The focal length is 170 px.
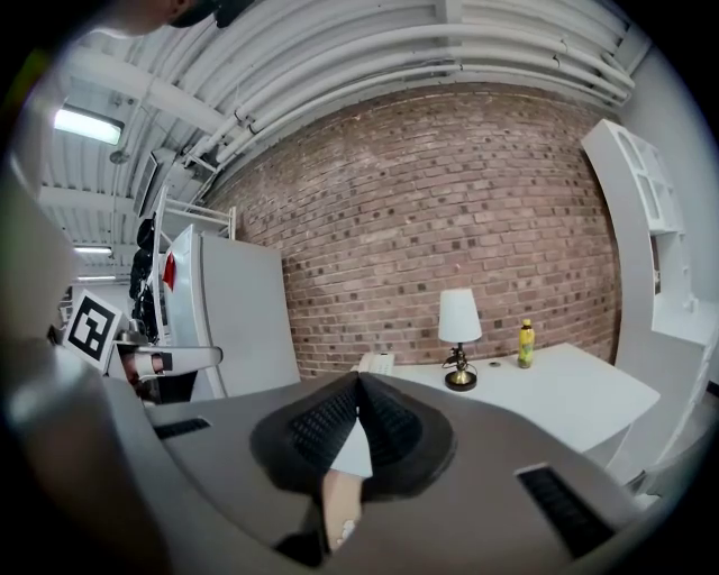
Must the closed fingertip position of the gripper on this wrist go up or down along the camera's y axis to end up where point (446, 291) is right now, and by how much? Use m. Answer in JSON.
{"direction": "up", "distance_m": 0.042}

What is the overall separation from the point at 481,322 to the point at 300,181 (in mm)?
1399

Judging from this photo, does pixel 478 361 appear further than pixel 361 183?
No

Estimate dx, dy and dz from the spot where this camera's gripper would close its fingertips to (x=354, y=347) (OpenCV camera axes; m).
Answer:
(-0.037, 0.286, 0.831)

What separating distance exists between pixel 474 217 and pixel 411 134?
635 millimetres

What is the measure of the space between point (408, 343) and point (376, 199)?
2.605ft

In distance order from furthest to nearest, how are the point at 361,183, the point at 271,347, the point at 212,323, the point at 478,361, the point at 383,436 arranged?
1. the point at 361,183
2. the point at 271,347
3. the point at 478,361
4. the point at 212,323
5. the point at 383,436

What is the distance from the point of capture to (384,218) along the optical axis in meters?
0.860

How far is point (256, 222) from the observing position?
1.157 m

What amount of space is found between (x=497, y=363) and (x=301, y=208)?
141.8 centimetres

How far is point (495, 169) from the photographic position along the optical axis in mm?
664

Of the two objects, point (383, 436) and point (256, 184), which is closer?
point (383, 436)

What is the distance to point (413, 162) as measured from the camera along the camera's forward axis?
31.40 inches

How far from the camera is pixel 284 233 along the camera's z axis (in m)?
1.067

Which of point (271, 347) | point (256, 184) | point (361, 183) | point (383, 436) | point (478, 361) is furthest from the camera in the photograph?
point (256, 184)

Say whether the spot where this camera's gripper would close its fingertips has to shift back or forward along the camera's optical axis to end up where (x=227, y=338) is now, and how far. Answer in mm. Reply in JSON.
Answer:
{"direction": "forward", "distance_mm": 491}

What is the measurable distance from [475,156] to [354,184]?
0.717m

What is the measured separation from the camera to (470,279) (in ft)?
2.445

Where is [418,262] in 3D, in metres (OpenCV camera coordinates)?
(0.282, -0.131, 0.819)

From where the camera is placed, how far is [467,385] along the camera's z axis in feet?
1.735

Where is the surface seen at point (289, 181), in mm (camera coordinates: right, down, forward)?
(-528, -778, 1055)

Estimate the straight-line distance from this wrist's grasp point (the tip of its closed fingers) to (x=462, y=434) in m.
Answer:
0.076

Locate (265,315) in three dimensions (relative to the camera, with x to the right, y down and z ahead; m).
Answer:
(-0.515, 0.142, 0.830)

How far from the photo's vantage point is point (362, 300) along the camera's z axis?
2.995ft

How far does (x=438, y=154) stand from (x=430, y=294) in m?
0.788

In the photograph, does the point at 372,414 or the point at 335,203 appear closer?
the point at 372,414

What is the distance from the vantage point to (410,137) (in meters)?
0.793
